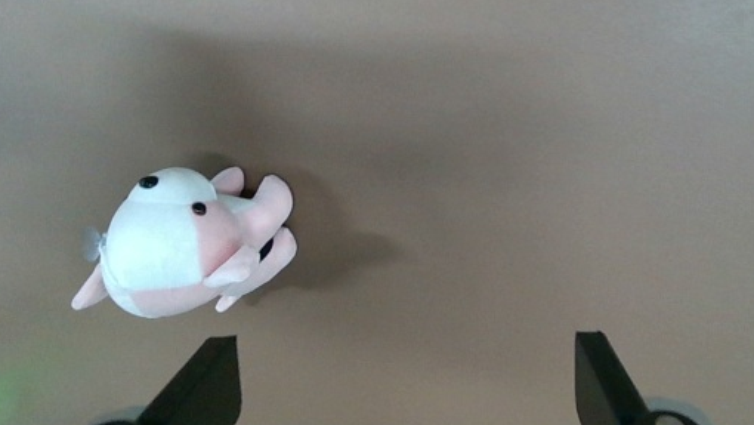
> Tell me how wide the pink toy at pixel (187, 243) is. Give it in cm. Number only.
11.1
